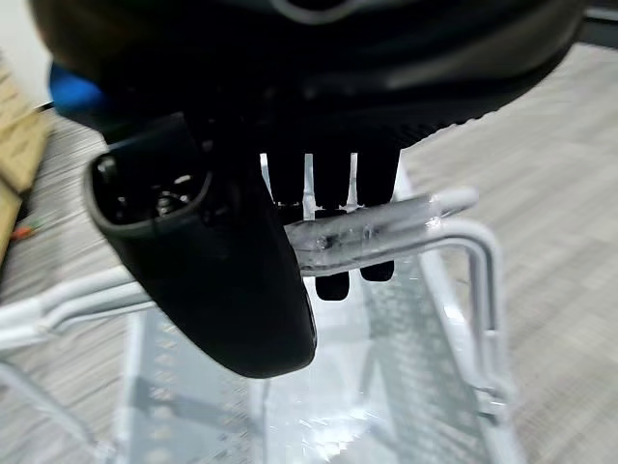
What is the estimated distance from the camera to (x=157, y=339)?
10.22 inches

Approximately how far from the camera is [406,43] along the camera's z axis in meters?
0.05

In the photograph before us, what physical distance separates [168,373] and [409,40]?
0.30 meters

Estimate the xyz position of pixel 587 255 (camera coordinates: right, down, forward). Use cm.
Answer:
(75.1, 3.7, 77.5)

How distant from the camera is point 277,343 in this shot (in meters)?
0.08

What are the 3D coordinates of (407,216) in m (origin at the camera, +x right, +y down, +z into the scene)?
(0.033, -0.009, 0.097)

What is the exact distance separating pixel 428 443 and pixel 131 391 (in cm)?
27.4

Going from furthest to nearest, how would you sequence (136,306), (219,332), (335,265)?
(136,306) > (335,265) > (219,332)

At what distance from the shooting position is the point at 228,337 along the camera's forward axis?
0.07 metres

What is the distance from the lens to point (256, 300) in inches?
2.64

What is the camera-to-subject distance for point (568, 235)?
83.2cm

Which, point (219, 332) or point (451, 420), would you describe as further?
point (451, 420)

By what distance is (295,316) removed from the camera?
77 mm

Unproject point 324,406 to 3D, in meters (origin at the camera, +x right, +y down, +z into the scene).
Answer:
(0.022, 0.210, 0.372)

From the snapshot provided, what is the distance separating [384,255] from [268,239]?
5.1 centimetres

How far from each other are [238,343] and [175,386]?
0.24 metres

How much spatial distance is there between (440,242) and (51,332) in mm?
155

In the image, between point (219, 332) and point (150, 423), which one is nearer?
point (219, 332)

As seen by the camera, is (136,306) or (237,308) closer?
(237,308)

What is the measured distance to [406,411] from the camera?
12.70 inches

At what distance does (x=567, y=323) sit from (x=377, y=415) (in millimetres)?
608

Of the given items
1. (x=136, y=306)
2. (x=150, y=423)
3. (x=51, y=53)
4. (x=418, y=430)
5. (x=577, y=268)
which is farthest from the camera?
(x=577, y=268)

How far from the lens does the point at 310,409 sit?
1.221 feet
